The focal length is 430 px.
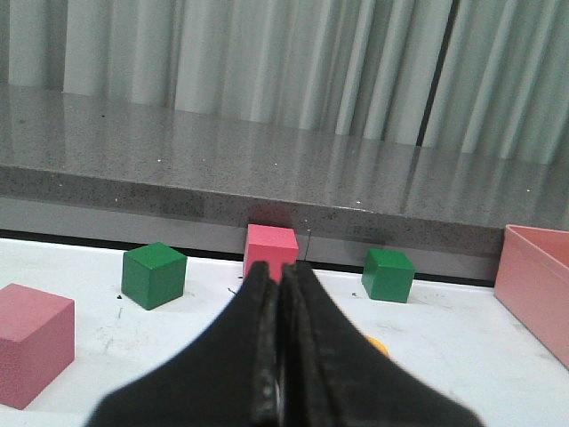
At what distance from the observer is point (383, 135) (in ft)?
4.089

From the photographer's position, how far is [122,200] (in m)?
0.561

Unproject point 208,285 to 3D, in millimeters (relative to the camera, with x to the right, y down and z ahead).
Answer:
(-92, 110, 525)

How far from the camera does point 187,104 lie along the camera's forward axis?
3.717 feet

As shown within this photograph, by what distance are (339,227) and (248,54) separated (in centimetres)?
69.0

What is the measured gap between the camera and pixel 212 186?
584 millimetres

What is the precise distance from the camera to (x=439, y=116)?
1.208 m

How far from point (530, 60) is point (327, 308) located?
4.323 feet

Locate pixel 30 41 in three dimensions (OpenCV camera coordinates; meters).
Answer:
(-0.606, -0.363, 1.047)

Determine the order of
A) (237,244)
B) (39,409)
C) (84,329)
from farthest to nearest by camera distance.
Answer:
(237,244), (84,329), (39,409)

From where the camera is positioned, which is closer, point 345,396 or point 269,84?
point 345,396

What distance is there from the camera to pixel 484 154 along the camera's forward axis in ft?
4.128

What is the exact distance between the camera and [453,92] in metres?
1.204

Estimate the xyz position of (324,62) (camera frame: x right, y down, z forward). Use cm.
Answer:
(10.1, -33.9, 113.2)

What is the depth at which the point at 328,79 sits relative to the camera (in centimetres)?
116.3

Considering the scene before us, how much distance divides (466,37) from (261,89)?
1.830ft

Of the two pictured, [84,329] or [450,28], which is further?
[450,28]

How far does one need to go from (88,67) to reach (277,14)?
48.2 cm

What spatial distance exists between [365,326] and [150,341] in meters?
0.232

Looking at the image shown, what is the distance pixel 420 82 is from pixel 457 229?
26.86 inches

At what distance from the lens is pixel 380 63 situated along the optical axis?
116.1 cm

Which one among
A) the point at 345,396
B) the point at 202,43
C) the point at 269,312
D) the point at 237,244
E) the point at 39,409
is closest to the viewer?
the point at 345,396

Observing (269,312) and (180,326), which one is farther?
(180,326)
